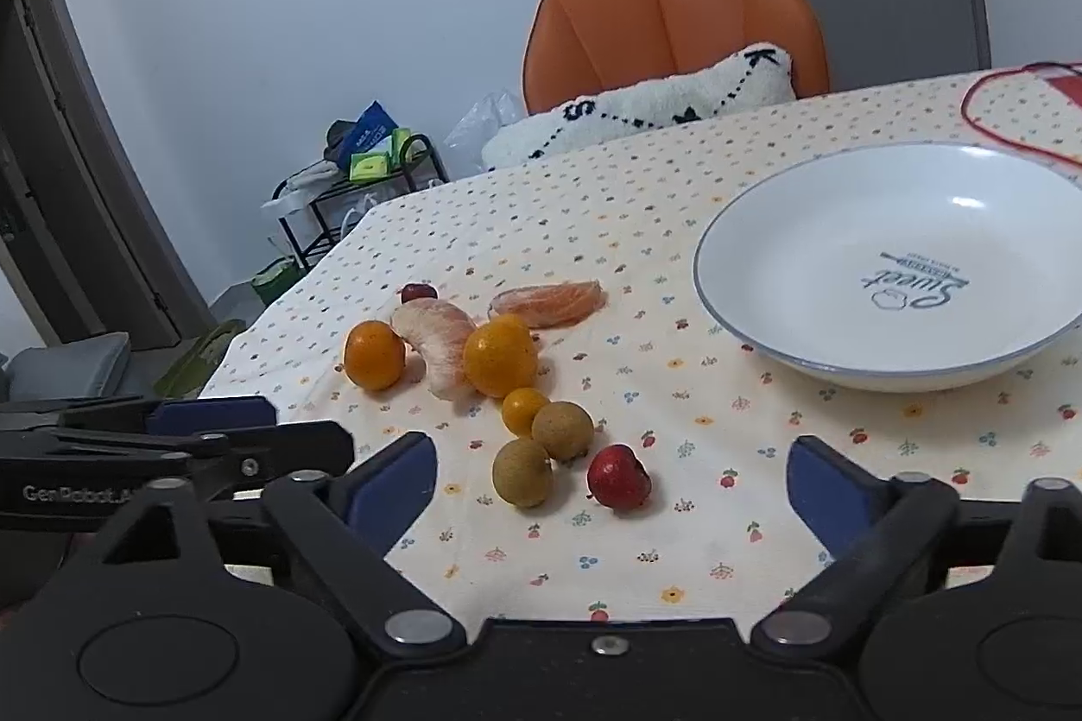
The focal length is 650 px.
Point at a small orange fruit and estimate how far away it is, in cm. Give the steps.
Location: (373, 355)
Edge pixels: (374, 320), (374, 391)
Span in pixels = 391 − 320 = 71 px
Real span ≈ 4.2 cm
Distance from the camera = focal length × real span / span in pixels = 650 × 4.2 / 71 = 38.5 cm
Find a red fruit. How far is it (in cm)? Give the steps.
Location: (617, 479)
Edge pixels: (598, 452), (636, 508)
Span in pixels = √((636 − 598)² + (508 − 452)²) = 68 px
Real span ≈ 2.7 cm
Distance from the camera = focal length × real span / span in pixels = 650 × 2.7 / 68 = 25.8 cm
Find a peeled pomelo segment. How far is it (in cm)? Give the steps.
Location: (559, 304)
Edge pixels: (489, 312), (604, 300)
Span in pixels = √((604 − 489)² + (312 − 300)²) = 116 px
Real span ≈ 7.1 cm
Distance from the camera = focal length × real span / span in pixels = 650 × 7.1 / 116 = 39.8 cm
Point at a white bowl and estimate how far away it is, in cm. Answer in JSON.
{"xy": [910, 265], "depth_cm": 31.6}
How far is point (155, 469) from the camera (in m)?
0.13
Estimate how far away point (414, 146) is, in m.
2.12
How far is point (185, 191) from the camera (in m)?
2.47
